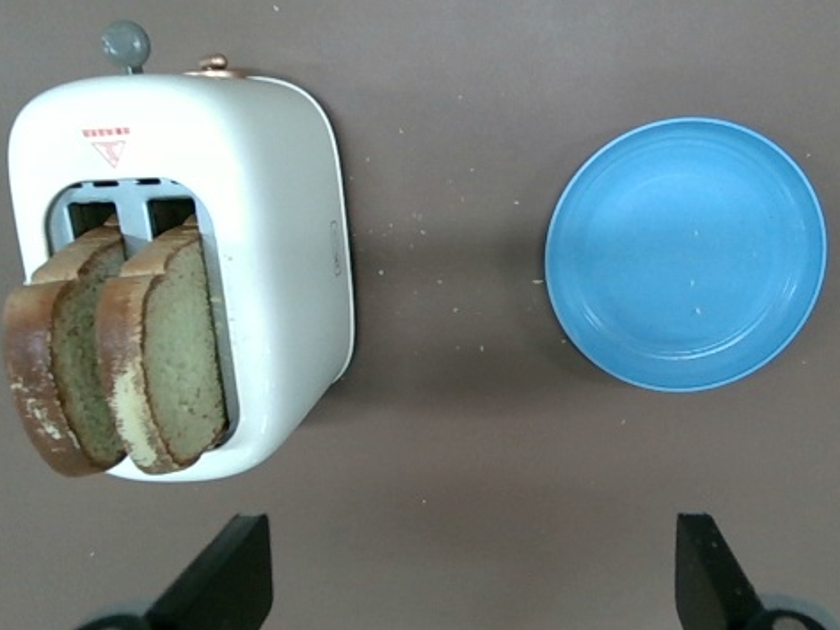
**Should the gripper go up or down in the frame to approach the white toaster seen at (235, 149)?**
Up.

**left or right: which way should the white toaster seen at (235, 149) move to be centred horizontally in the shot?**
Right.

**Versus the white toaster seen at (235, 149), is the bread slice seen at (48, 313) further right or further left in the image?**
Left.

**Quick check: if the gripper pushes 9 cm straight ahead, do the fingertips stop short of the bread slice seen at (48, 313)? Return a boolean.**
True

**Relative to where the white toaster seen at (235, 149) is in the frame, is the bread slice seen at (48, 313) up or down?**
Down.

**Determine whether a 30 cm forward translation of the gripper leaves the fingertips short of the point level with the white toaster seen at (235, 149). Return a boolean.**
False

